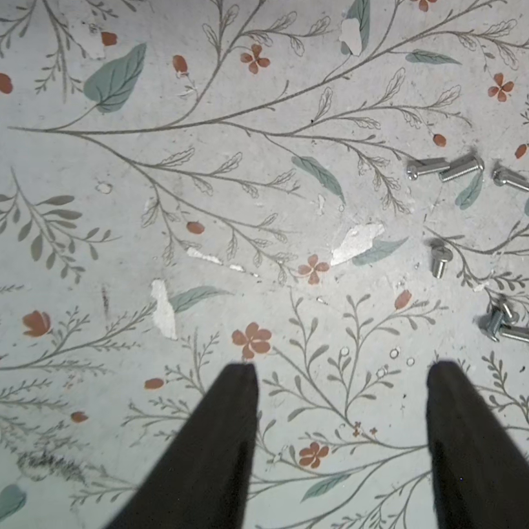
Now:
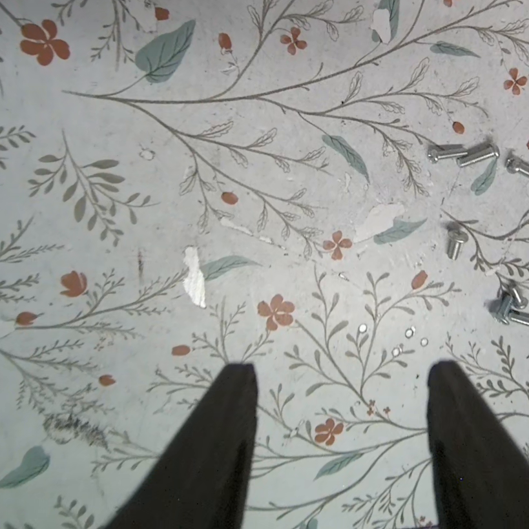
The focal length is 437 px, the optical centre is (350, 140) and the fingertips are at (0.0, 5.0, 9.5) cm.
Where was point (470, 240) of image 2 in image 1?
[455, 257]
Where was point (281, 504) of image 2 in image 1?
[267, 527]
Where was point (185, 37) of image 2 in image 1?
[136, 62]
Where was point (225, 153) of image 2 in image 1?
[188, 181]
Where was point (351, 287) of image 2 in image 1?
[330, 311]
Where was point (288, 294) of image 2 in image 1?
[264, 321]
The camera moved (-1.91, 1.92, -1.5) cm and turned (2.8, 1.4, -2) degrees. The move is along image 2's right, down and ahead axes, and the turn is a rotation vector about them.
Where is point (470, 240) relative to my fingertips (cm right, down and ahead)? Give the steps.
Match in image 1: (455, 257)
Lens distortion: small
Corrected for the turn = (455, 257) rotated by (-2.8, -1.4, 2) degrees = (441, 283)
Parallax in y = 283 - 240 = 43 px
Pixels from centre = 283 - 140 = 143 px
Depth = (focal length · move down - pixels from centre · move ahead) / parallax = (437 · 1.92 - 143 · (-1.5)) / 43 = (839.04 - (-214.5)) / 43 = 1053.54 / 43 = 24.5 cm
Right of the camera ≈ 6.7 cm
Down from the camera ≈ 5.3 cm
Offset = (right, down, depth) - fingertips = (6.7, 5.3, 24.5) - (0.0, 5.0, 9.5) = (6.7, 0.3, 15.0) cm
Between the fingers? no
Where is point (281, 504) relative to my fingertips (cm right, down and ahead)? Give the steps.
Match in image 1: (267, 527)
Lens distortion: small
Corrected for the turn = (267, 527) rotated by (-2.8, -1.4, 2) degrees = (237, 566)
Parallax in y = 566 - 504 = 62 px
Pixels from centre = 566 - 140 = 426 px
Depth = (focal length · move down - pixels from centre · move ahead) / parallax = (437 · 1.92 - 426 · (-1.5)) / 62 = (839.04 - (-639)) / 62 = 1478.04 / 62 = 23.8 cm
Right of the camera ≈ -3.7 cm
Down from the camera ≈ 18.6 cm
Offset = (right, down, depth) - fingertips = (-3.7, 18.6, 23.8) - (0.0, 5.0, 9.5) = (-3.7, 13.6, 14.3) cm
Between the fingers? no
